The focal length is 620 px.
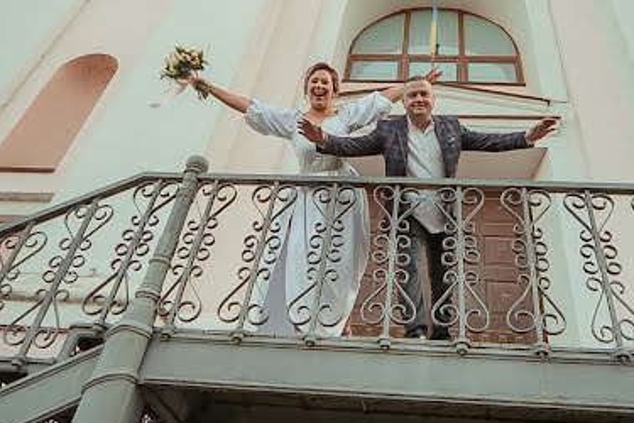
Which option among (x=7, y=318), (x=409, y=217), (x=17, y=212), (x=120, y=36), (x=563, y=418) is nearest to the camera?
(x=563, y=418)

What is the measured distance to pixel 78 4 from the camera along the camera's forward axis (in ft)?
29.7

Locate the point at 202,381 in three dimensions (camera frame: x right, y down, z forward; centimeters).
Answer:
(-58, 87, 350)

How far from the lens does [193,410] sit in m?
4.07

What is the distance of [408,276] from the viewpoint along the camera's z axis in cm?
389

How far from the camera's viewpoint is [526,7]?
8.55m

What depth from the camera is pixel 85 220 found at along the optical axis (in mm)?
4165

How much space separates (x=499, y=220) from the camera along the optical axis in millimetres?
6910

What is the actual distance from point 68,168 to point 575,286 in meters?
5.58

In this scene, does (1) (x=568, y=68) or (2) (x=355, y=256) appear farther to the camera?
(1) (x=568, y=68)

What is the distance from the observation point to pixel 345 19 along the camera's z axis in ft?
29.7

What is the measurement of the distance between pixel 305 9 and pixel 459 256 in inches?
251

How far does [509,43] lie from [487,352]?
288 inches

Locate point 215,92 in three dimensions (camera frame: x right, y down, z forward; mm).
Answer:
(-767, -947, 4853)

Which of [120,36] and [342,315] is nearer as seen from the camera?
[342,315]

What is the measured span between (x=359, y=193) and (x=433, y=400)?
4.88 ft

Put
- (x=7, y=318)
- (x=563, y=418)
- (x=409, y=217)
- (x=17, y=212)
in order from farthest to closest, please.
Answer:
(x=17, y=212)
(x=7, y=318)
(x=409, y=217)
(x=563, y=418)

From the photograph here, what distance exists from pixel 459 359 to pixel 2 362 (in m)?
2.56

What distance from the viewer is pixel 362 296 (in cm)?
637

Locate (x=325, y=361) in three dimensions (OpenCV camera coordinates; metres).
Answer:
(0.07, 0.77, 3.45)

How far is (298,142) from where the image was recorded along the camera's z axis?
493 centimetres

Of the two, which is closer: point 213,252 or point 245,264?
point 245,264

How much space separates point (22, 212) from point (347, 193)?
4596mm
